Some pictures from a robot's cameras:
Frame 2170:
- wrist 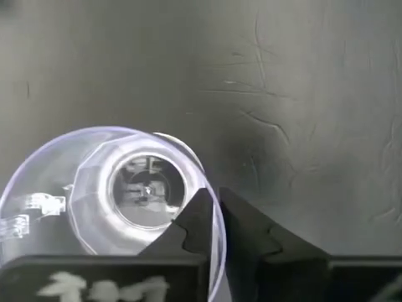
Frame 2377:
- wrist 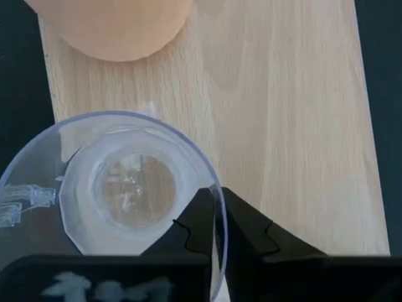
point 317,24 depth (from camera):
163 mm
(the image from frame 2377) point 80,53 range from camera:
147 mm
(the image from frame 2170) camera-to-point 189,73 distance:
165 mm
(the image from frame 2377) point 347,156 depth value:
172 mm
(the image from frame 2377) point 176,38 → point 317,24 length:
84 mm
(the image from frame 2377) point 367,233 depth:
178 mm
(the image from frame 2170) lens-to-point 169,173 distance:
150 mm
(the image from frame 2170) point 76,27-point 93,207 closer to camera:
point 93,207
